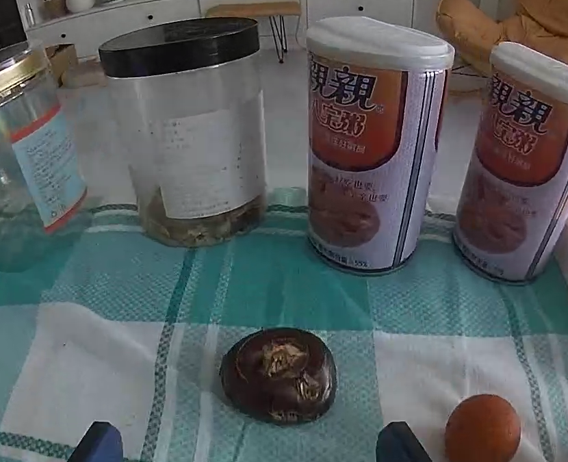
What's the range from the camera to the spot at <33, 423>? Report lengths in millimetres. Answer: 150 mm.
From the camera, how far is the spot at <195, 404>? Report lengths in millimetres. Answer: The depth is 161 mm.
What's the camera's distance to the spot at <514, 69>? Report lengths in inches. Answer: The spot at <514, 69> sits about 6 in away.
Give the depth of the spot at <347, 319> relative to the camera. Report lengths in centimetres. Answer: The spot at <347, 319> sits about 20 cm away.
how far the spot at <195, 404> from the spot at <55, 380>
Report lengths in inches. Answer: It comes to 3 in.
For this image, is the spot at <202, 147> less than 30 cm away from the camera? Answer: Yes
